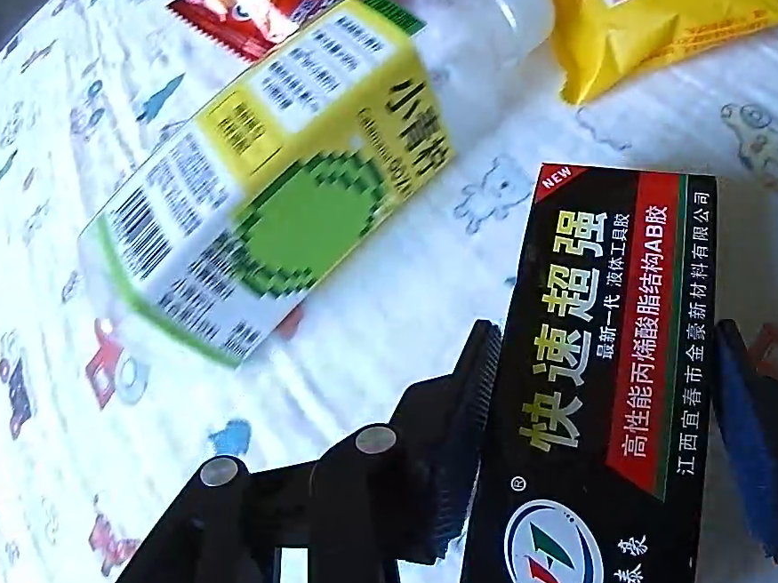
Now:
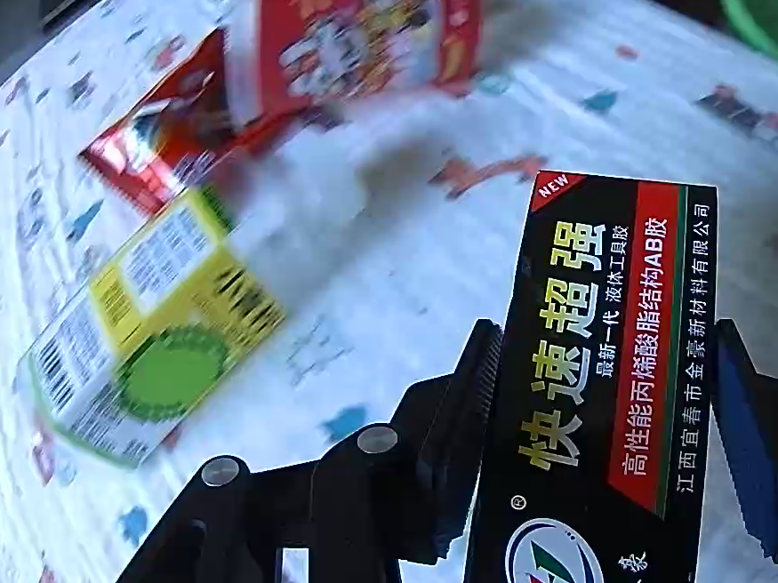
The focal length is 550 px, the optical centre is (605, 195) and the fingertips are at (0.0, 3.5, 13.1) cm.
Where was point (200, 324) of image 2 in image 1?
[360, 152]
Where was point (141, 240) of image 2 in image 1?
[280, 55]
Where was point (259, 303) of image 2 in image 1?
[430, 134]
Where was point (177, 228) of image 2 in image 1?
[334, 36]
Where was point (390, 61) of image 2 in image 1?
out of view
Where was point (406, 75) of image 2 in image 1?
out of view
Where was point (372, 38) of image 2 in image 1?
out of view
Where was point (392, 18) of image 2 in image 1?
out of view
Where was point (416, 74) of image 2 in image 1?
out of view
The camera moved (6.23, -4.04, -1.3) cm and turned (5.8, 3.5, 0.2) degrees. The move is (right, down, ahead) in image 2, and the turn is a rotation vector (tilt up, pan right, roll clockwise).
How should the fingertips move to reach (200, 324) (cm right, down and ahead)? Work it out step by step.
Same point in image 1: (360, 152)
Lens distortion: too large to triangulate
Depth ~ 14.2 cm
Right of the camera ~ -13.5 cm
Down from the camera ~ 4.3 cm
Offset = (right, down, depth) - fingertips = (-13.5, 4.3, 14.2) - (0.0, 3.5, 13.1) = (-13.5, 0.8, 1.1) cm
Is that point where the fingertips would close? no
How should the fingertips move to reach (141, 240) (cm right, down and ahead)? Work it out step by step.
Same point in image 1: (280, 55)
Lens distortion: too large to triangulate
Depth ~ 13.7 cm
Right of the camera ~ -15.8 cm
Down from the camera ~ 1.5 cm
Offset = (right, down, depth) - fingertips = (-15.8, 1.5, 13.7) - (0.0, 3.5, 13.1) = (-15.8, -2.0, 0.6) cm
Is that point where the fingertips would close? no
